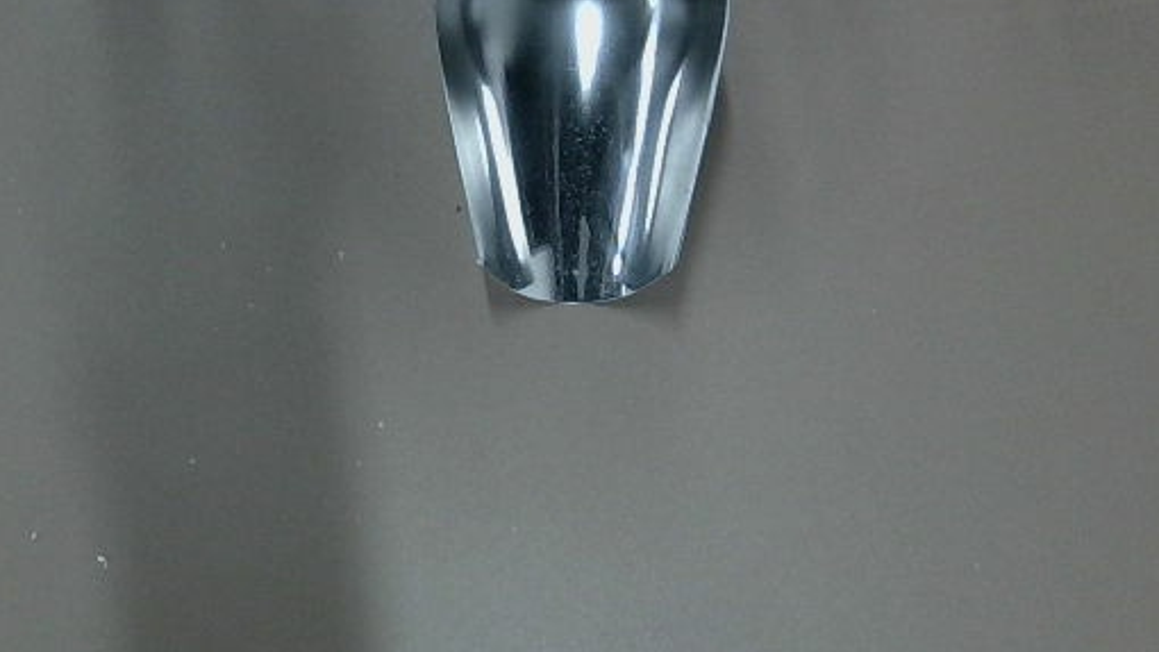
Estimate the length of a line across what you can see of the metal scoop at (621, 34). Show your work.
True span ≈ 9.6 cm
Endpoints: (437, 34), (728, 34)
Apparent span = 728 - 437 = 291 px
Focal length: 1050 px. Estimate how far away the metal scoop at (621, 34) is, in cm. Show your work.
Depth = focal length · true span / apparent span = 1050 · 9.6 / 291 = 34.6 cm
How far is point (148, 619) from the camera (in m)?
0.385
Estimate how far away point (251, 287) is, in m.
0.386
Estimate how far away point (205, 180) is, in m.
0.387
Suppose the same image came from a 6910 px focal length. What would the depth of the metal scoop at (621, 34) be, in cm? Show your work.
Depth = focal length · true span / apparent span = 6910 · 9.6 / 291 = 228.0 cm
